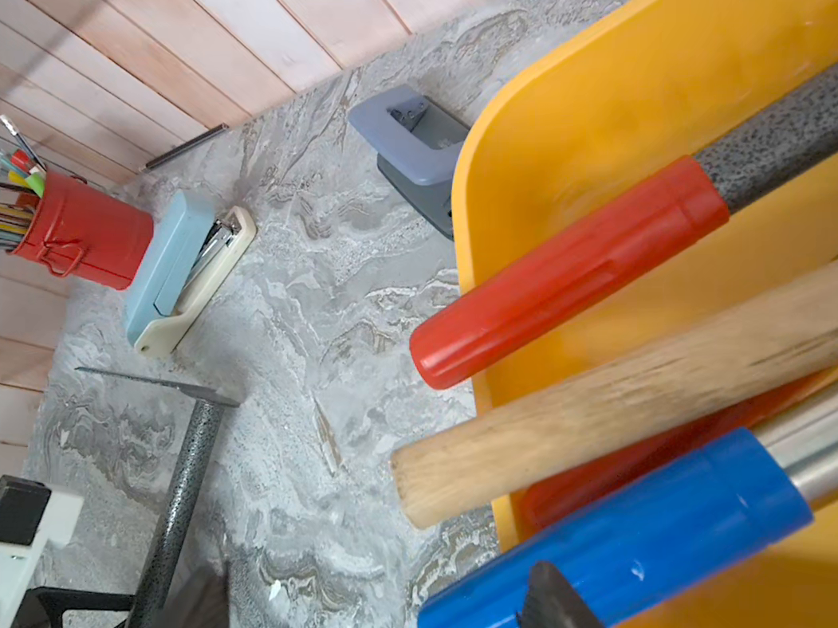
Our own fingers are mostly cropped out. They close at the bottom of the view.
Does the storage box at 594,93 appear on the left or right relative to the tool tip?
right
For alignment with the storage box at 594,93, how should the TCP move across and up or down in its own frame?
9.6 centimeters to the right and 5.5 centimeters up
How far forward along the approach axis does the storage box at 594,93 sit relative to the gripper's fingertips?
19.2 centimeters
